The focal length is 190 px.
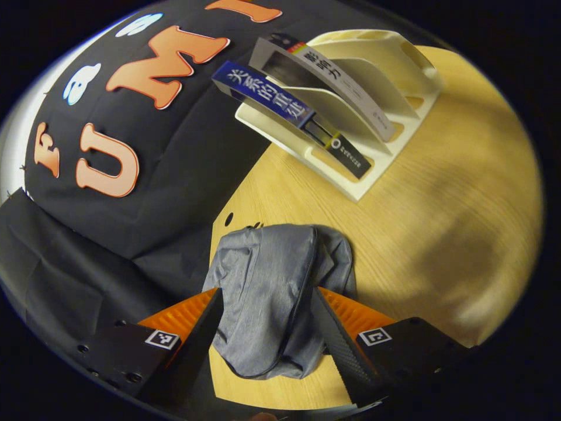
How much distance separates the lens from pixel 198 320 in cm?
8.0

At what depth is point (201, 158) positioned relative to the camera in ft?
1.988

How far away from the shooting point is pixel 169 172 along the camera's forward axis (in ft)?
1.912

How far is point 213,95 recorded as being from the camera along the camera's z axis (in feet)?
1.594

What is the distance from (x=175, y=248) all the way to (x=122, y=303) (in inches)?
16.09

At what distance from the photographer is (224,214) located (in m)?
0.694

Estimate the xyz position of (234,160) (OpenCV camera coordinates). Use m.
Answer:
(-0.167, -0.212, 0.656)

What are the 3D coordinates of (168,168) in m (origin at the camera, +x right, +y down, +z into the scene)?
(-0.400, -0.178, 0.572)

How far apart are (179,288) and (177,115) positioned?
3.006ft

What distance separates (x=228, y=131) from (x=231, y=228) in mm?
382

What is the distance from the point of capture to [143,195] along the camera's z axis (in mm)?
579

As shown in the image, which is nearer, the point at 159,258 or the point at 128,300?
the point at 128,300

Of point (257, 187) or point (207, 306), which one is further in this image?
point (257, 187)

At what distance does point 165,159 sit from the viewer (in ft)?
1.812

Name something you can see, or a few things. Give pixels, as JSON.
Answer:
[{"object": "grey-and-white book", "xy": [325, 73]}, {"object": "grey schoolbag", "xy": [269, 281]}, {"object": "blue book", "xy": [266, 96]}, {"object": "wooden table", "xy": [445, 222]}, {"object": "cream bookshelf", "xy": [385, 64]}]

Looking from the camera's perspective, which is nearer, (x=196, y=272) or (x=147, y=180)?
(x=147, y=180)

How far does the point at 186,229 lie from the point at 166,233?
0.318 ft

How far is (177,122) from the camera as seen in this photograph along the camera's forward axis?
1.629 ft
